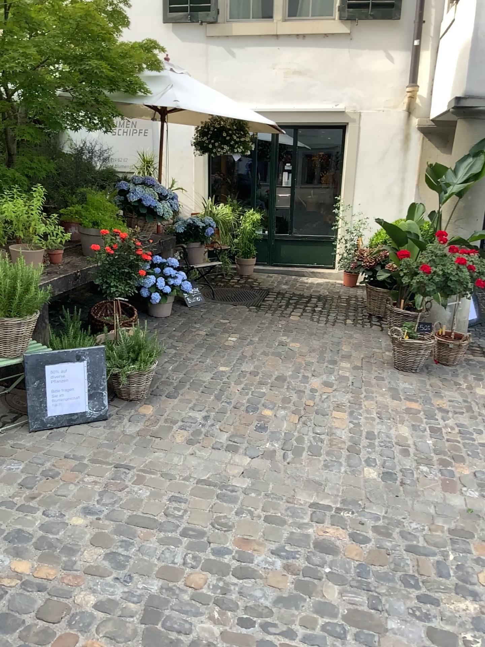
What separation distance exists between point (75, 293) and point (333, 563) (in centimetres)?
260

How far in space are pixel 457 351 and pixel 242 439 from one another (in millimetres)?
2415

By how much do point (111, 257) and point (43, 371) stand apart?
94 centimetres

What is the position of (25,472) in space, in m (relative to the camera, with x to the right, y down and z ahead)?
(-1.07, 0.77, 2.65)

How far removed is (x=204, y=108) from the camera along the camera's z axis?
4.90 metres

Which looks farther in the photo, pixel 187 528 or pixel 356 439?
pixel 356 439

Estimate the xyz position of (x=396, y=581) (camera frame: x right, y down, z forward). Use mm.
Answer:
(610, 1042, 2115)

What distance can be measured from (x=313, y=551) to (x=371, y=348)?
2788 millimetres

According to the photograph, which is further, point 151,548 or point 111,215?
point 111,215

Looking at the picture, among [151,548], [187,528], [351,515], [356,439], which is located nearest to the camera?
[151,548]

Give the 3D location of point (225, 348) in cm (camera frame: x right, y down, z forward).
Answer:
(-14, 28, 458)

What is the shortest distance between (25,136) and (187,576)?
3.08 metres

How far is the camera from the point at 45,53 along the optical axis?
11.0 ft

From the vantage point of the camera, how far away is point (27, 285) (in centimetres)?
303

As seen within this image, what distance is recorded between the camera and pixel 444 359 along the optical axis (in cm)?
459

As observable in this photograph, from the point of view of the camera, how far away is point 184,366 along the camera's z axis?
4160mm

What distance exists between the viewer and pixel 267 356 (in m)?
4.48

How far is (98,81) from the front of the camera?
3682 mm

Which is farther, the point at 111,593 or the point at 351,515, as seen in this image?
the point at 351,515

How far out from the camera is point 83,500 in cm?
246

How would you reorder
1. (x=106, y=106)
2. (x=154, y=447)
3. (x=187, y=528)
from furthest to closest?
(x=106, y=106) > (x=154, y=447) > (x=187, y=528)

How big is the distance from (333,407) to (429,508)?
112cm

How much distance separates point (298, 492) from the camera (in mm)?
2672
